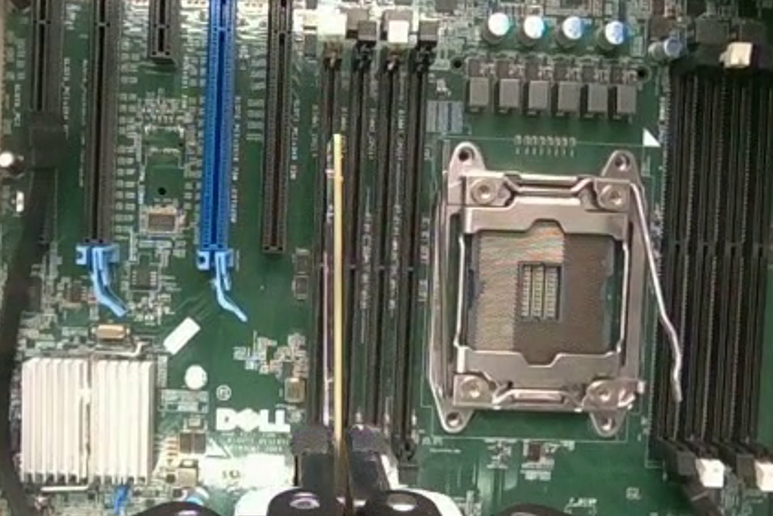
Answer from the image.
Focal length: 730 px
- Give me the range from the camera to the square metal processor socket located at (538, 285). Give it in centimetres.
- 25.6 centimetres
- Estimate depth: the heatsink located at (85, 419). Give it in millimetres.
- 252 millimetres
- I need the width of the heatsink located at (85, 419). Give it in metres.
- 0.045 metres
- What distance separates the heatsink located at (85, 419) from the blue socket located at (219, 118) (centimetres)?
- 11.5 centimetres
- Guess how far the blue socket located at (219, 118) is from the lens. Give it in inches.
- 9.8 inches
